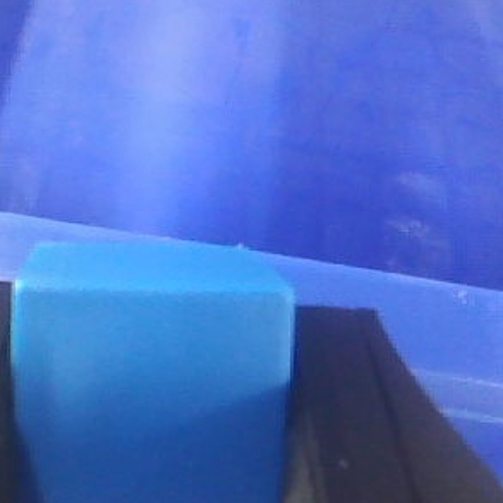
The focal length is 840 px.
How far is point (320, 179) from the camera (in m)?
0.403
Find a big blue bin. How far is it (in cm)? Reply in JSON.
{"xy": [375, 43], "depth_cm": 46.0}
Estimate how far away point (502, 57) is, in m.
0.462
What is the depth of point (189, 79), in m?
0.431
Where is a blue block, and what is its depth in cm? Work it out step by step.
Pixel: (153, 347)
Edge pixels: (15, 399), (285, 401)
Size in pixels = sqrt((285 - 15)**2 + (401 - 399)**2) = 270 px
Actual size ~ 3.2 cm
Depth = focal length * actual size / size in pixels = 840 * 3.2 / 270 = 10.0 cm
